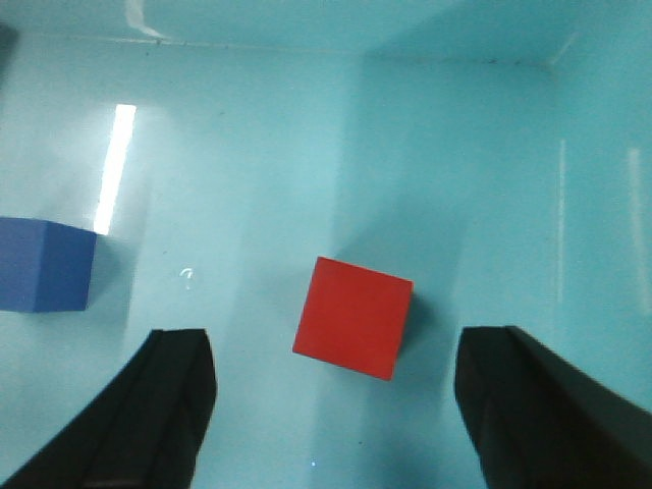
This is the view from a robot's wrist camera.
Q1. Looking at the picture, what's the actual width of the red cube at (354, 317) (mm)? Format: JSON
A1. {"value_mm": 35}

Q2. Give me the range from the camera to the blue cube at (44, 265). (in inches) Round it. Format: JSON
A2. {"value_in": 8}

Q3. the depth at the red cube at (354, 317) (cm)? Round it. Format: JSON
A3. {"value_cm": 18}

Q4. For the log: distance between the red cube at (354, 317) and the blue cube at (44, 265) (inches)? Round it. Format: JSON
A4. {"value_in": 5}

